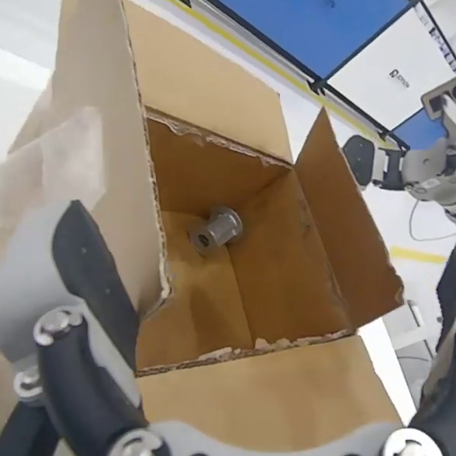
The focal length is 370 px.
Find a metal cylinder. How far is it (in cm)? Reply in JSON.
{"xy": [224, 224], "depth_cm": 48.8}
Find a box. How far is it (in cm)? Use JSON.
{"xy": [186, 127], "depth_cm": 38.7}
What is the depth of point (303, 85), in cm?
316.9
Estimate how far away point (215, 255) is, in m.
0.53
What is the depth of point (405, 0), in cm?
284.6
